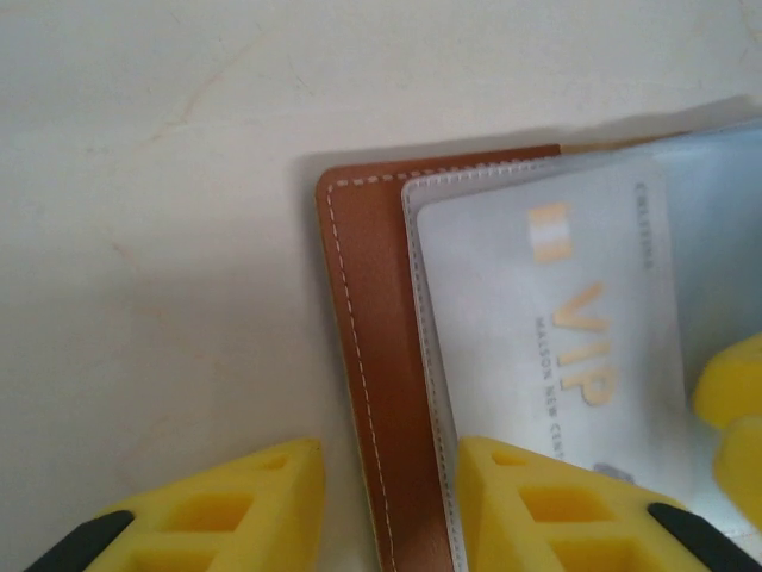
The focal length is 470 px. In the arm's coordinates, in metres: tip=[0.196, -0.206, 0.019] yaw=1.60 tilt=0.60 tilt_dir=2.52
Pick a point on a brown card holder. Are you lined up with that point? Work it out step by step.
Brown card holder: at (373, 359)
Going straight down, the gripper lands at: (386, 457)
Error right in the picture: about -0.003 m
Error up in the picture: about 0.020 m
Picture right, in the arm's axes = (cos(yaw), sin(yaw)) = (cos(1.60), sin(1.60)) = (-0.029, 1.000)
Picture up, in the arm's axes = (-sin(yaw), cos(yaw)) = (-1.000, -0.029)
Move = error right * picture right + error up * picture up = -0.003 * (-0.029, 1.000) + 0.020 * (-1.000, -0.029) = (-0.020, -0.004) m
Goal = tip + move = (0.196, -0.206) + (-0.020, -0.004) = (0.176, -0.210) m
Length of the move = sqrt((-0.020)^2 + (-0.004)^2) = 0.02040 m
Lined up (within 0.02 m)? 0.02040 >= 0.02, so no
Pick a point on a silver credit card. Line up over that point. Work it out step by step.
Silver credit card: at (560, 334)
Going straight down, the gripper lands at: (386, 457)
Error right in the picture: about 0.040 m
Error up in the picture: about 0.023 m
Picture right, in the arm's axes = (cos(yaw), sin(yaw)) = (cos(1.60), sin(1.60)) = (-0.029, 1.000)
Picture up, in the arm's axes = (-sin(yaw), cos(yaw)) = (-1.000, -0.029)
Move = error right * picture right + error up * picture up = 0.040 * (-0.029, 1.000) + 0.023 * (-1.000, -0.029) = (-0.024, 0.039) m
Goal = tip + move = (0.196, -0.206) + (-0.024, 0.039) = (0.172, -0.167) m
Length of the move = sqrt((-0.024)^2 + 0.039^2) = 0.046 m
Lined up already (within 0.02 m)? 0.046 >= 0.02, so no
